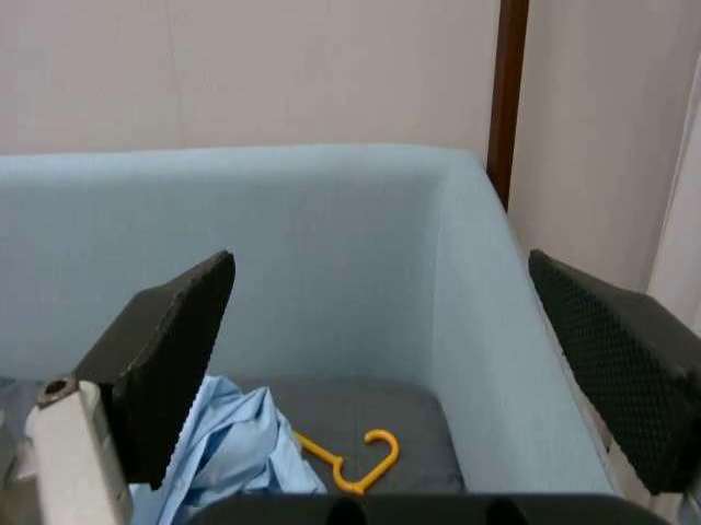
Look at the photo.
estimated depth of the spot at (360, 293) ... 75.4 cm
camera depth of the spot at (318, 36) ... 75.9 cm
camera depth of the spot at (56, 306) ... 80.5 cm
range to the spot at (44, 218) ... 77.0 cm
